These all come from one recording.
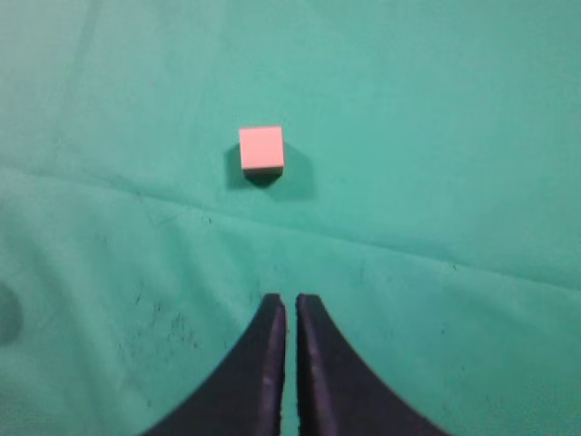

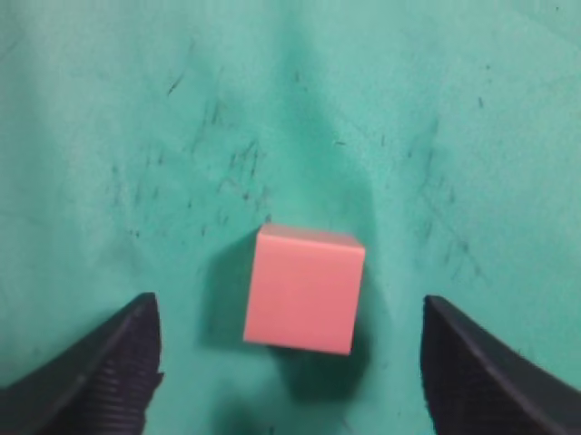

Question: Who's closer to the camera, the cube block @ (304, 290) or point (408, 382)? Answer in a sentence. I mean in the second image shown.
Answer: Out of the cube block @ (304, 290) and point (408, 382), closest to the camera is the cube block @ (304, 290).

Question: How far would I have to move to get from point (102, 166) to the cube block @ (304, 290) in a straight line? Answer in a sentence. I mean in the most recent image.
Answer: The 3D distance between point (102, 166) and the cube block @ (304, 290) comes to 8.1 centimetres.

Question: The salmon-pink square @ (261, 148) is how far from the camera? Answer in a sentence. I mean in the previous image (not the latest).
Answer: Looking through the camera, the salmon-pink square @ (261, 148) is about 32.3 centimetres away.

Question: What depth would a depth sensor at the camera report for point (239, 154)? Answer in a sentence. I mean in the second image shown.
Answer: By my estimate, point (239, 154) is 15.1 centimetres from the camera.

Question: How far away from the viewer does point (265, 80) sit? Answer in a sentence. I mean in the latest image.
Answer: From where the picture was taken, point (265, 80) is about 15.1 centimetres away.

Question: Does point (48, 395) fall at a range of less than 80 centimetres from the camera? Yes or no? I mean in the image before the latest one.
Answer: Yes.

